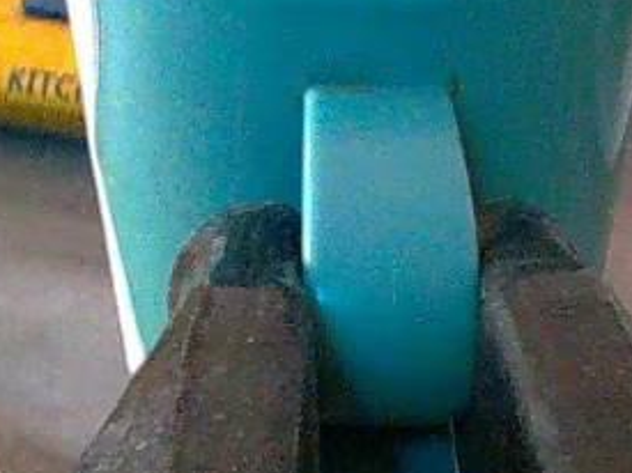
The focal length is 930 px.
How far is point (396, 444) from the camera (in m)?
0.083
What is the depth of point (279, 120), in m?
0.097
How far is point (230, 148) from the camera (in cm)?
10.1
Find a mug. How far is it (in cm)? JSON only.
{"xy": [380, 42], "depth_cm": 9.2}
